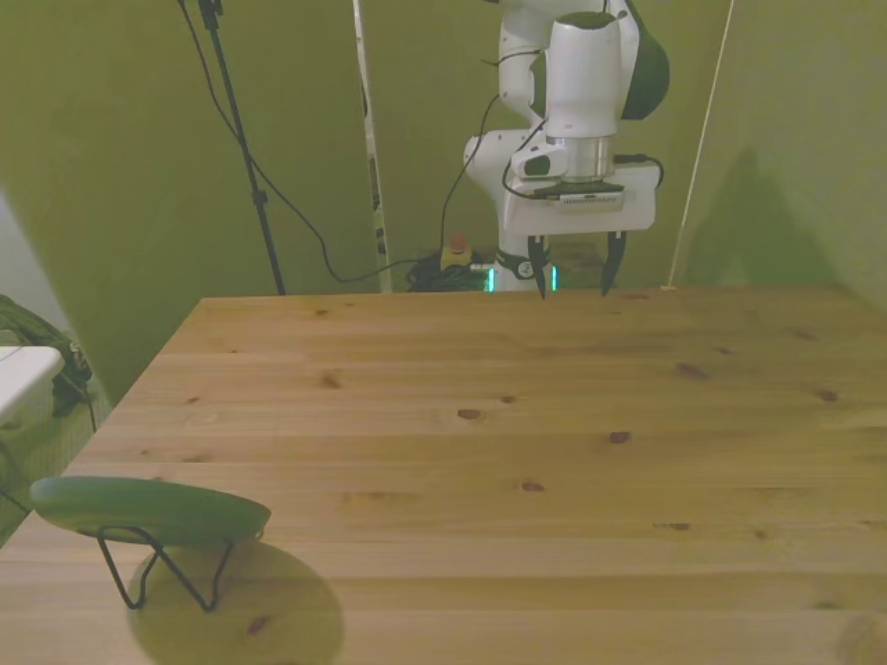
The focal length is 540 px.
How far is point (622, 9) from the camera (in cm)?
73.6
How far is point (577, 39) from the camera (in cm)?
59.1
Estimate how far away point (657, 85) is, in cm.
68.1
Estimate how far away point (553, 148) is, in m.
0.66
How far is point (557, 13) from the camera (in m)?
0.81
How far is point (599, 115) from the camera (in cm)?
62.5
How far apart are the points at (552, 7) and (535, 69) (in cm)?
20.5
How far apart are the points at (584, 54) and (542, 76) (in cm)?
7.8
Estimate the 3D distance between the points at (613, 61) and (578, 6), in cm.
25.2
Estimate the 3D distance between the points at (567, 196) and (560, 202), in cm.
1.2
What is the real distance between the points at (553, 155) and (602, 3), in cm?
28.5
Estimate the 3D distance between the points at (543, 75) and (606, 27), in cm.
9.3
